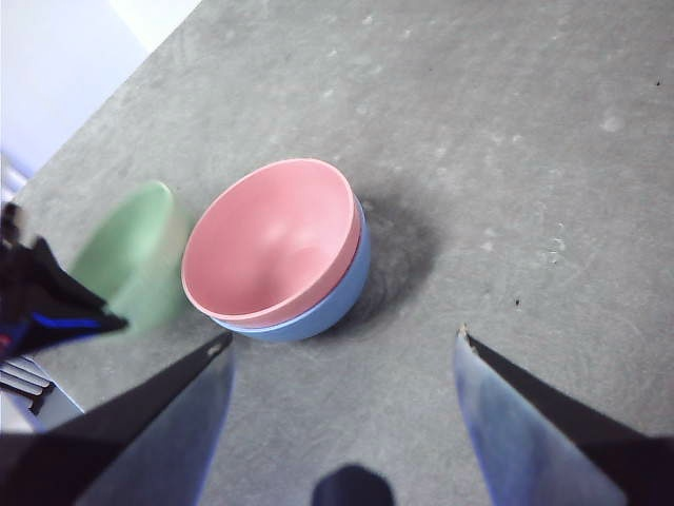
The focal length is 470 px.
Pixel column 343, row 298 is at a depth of 32.5 cm.
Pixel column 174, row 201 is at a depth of 41.4 cm.
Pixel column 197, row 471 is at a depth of 10.5 cm.
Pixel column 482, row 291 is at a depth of 36.4 cm.
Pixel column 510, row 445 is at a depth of 9.8 cm.
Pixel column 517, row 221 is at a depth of 38.6 cm.
